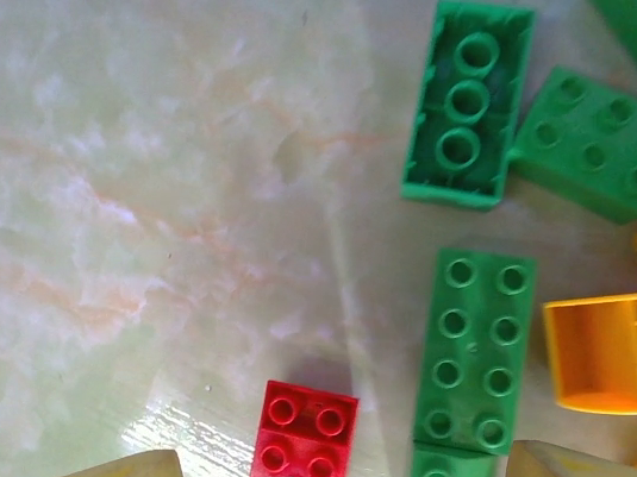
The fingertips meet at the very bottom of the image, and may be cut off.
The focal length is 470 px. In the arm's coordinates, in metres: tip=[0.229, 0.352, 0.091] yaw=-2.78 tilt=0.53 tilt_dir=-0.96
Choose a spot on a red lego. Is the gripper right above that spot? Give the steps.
Red lego: at (304, 439)
Where the gripper would land: (374, 402)
Offset right in the image: about -0.022 m
Offset up in the image: about -0.009 m
Image right, in the arm's axes = (cos(yaw), sin(yaw)) = (cos(-2.78), sin(-2.78)) = (-0.935, -0.354)
Image up, in the arm's axes = (-sin(yaw), cos(yaw)) = (0.354, -0.935)
Move = offset right * image right + offset up * image up = -0.022 * (-0.935, -0.354) + (-0.009) * (0.354, -0.935) = (0.017, 0.016) m
Goal = tip + move = (0.229, 0.352) + (0.017, 0.016) = (0.246, 0.368) m
Length of the move = sqrt(0.017^2 + 0.016^2) = 0.023 m
Lined up (within 0.02 m)? 0.023 >= 0.02, so no
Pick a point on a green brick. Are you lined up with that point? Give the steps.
Green brick: at (479, 321)
Where the gripper would land: (374, 402)
Offset right in the image: about 0.036 m
Offset up in the image: about 0.028 m
Image right, in the arm's axes = (cos(yaw), sin(yaw)) = (cos(-2.78), sin(-2.78)) = (-0.935, -0.354)
Image up, in the arm's axes = (-sin(yaw), cos(yaw)) = (0.354, -0.935)
Move = offset right * image right + offset up * image up = 0.036 * (-0.935, -0.354) + 0.028 * (0.354, -0.935) = (-0.024, -0.039) m
Goal = tip + move = (0.229, 0.352) + (-0.024, -0.039) = (0.205, 0.313) m
Length of the move = sqrt((-0.024)^2 + (-0.039)^2) = 0.046 m
Lined up (within 0.02 m)? 0.046 >= 0.02, so no
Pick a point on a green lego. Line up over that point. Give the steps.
Green lego: at (476, 66)
Where the gripper would land: (374, 402)
Offset right in the image: about 0.040 m
Offset up in the image: about 0.114 m
Image right, in the arm's axes = (cos(yaw), sin(yaw)) = (cos(-2.78), sin(-2.78)) = (-0.935, -0.354)
Image up, in the arm's axes = (-sin(yaw), cos(yaw)) = (0.354, -0.935)
Move = offset right * image right + offset up * image up = 0.040 * (-0.935, -0.354) + 0.114 * (0.354, -0.935) = (0.003, -0.121) m
Goal = tip + move = (0.229, 0.352) + (0.003, -0.121) = (0.232, 0.231) m
Length of the move = sqrt(0.003^2 + (-0.121)^2) = 0.121 m
Already lined up (within 0.02 m)? 0.121 >= 0.02, so no
